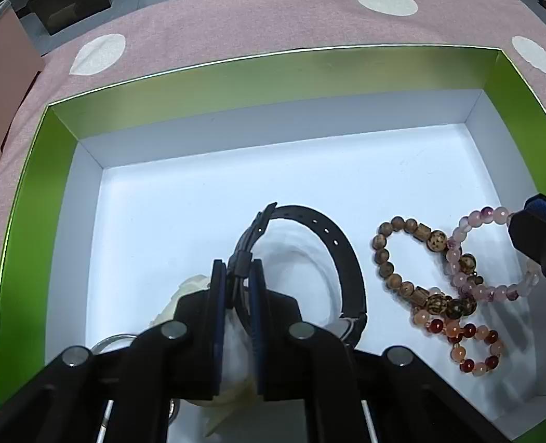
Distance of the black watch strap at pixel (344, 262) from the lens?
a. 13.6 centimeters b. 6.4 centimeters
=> a
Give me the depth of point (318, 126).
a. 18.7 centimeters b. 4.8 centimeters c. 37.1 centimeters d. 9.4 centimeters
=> a
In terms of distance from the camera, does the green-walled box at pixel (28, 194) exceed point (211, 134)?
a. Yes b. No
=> b
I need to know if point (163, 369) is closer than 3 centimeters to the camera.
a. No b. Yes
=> a
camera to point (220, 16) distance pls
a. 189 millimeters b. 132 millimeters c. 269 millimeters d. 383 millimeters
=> c
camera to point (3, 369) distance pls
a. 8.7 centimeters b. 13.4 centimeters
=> a
